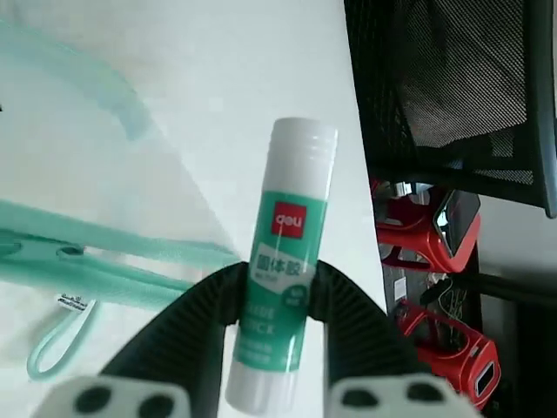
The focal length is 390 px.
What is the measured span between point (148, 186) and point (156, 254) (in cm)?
6.1

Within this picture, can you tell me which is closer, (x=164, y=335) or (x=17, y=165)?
(x=164, y=335)

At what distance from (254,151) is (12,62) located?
0.22 m

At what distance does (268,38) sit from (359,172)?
226mm

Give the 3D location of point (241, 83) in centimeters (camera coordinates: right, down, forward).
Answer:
(-4.6, -12.7, 39.4)

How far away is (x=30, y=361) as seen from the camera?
29.4 centimetres

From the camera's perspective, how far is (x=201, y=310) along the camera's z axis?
10.4 centimetres

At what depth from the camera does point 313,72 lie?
0.46 metres

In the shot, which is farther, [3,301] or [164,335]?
[3,301]

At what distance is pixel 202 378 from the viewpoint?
81 mm

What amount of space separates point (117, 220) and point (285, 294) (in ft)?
0.78

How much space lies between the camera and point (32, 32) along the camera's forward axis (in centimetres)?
26.8

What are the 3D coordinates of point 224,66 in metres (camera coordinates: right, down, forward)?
(-0.060, -0.138, 0.380)

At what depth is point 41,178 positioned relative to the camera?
279 mm

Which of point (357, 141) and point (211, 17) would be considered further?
point (357, 141)

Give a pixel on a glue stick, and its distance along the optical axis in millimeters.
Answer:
(295, 219), 130 millimeters

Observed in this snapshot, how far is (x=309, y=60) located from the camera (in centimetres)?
45.6

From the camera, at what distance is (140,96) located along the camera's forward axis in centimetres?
32.4
